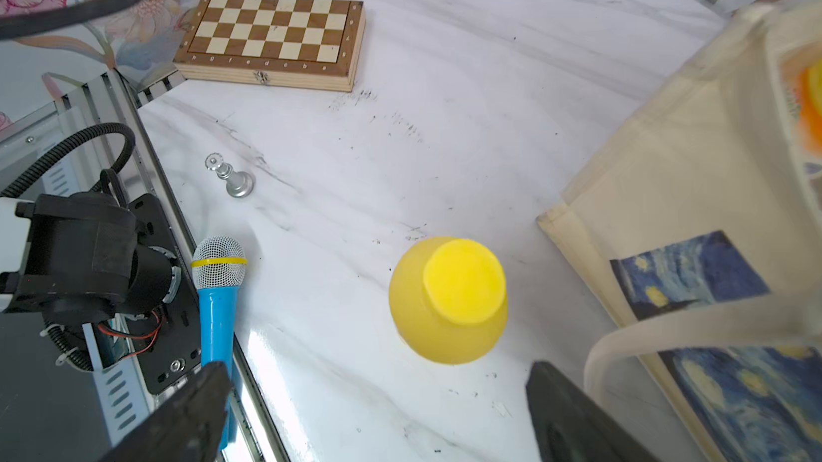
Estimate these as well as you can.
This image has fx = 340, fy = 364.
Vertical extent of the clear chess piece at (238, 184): 2.6in
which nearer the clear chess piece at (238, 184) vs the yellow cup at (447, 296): the yellow cup
